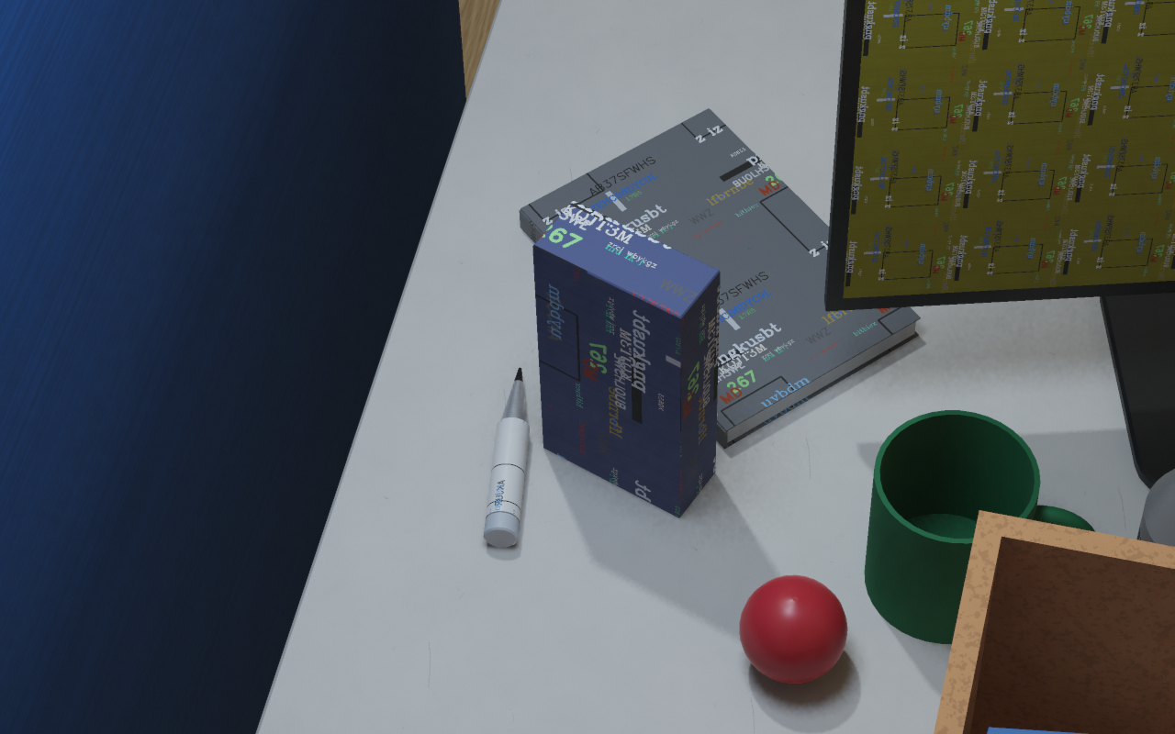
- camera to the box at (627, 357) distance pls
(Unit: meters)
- 1.52 m
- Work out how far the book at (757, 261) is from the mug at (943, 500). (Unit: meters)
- 0.20 m
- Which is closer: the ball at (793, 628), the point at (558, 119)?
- the ball at (793, 628)
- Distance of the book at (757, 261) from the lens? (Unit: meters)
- 1.70 m
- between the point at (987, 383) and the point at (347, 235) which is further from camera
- the point at (347, 235)
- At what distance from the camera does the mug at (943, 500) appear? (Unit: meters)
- 1.59 m
